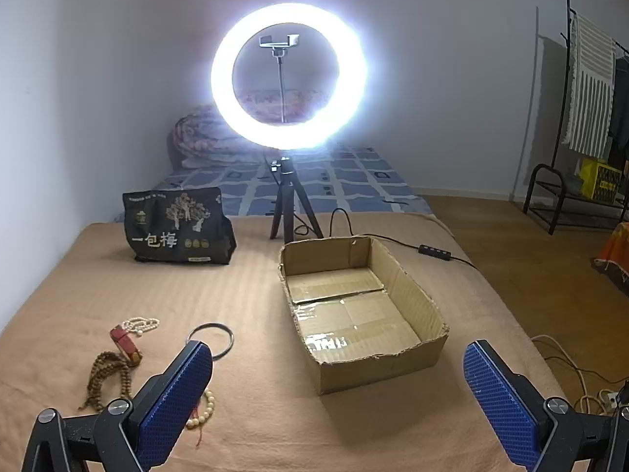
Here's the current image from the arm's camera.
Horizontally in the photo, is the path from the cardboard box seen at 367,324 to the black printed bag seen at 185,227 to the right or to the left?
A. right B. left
B
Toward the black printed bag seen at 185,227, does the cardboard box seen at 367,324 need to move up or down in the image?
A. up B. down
A
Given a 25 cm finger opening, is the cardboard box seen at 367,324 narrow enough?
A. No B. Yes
B
